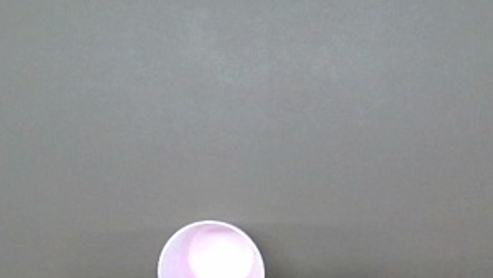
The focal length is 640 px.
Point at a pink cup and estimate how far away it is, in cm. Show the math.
Location: (209, 270)
Endpoints: (158, 273), (263, 273)
Size in pixels = 263 - 158 = 105 px
True size ~ 8.5 cm
Depth = focal length * true size / size in pixels = 640 * 8.5 / 105 = 51.8 cm
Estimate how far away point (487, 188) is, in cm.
52.4
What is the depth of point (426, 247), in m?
0.531
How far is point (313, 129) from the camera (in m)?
0.521
